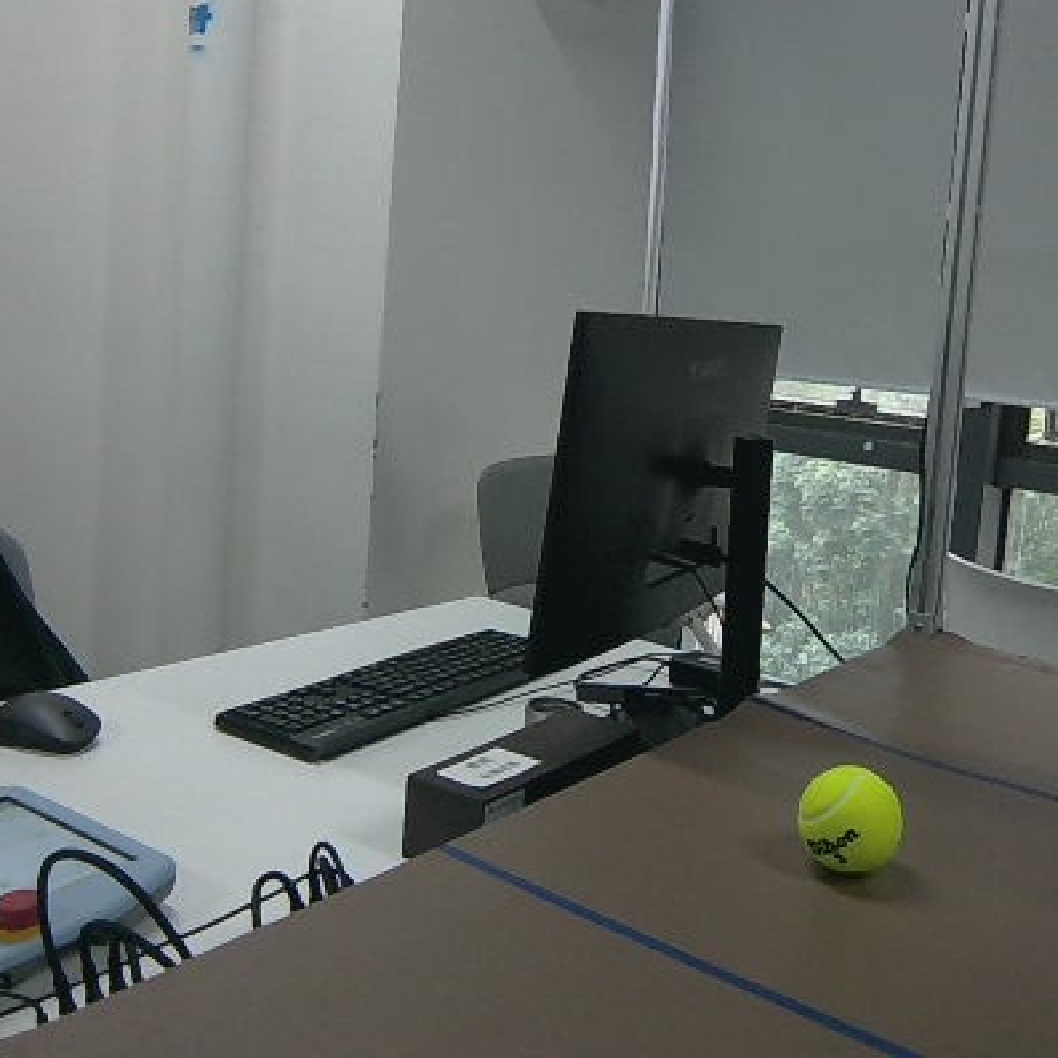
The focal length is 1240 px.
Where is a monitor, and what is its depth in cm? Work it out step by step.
Pixel: (659, 478)
Edges: (644, 636), (672, 317)
Span in the image = √((672 - 644)² + (636 - 317)²) = 320 px
Physical span ≈ 30.3 cm
Depth = focal length · physical span / span in the image = 1240 · 30.3 / 320 = 117.4 cm
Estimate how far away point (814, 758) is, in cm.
110.0
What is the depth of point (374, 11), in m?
2.351
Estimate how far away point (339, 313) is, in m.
2.428
